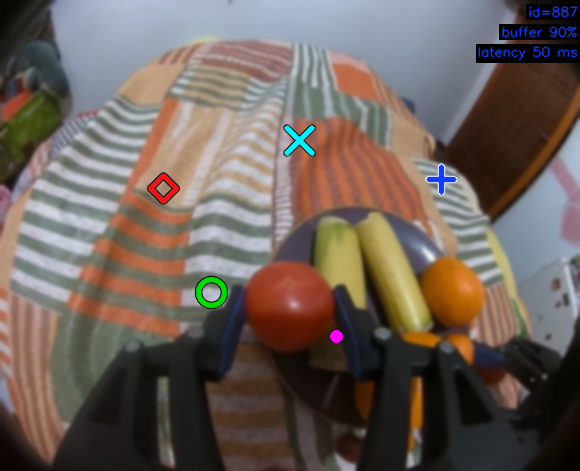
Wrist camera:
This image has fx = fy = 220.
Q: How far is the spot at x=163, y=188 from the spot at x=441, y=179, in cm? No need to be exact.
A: about 38 centimeters
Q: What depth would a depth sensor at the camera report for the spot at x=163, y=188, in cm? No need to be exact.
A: about 18 centimeters
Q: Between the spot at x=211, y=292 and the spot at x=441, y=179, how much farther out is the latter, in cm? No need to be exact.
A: about 15 centimeters
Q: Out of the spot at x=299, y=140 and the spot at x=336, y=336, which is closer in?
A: the spot at x=336, y=336
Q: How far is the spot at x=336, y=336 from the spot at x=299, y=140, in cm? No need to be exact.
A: about 22 centimeters
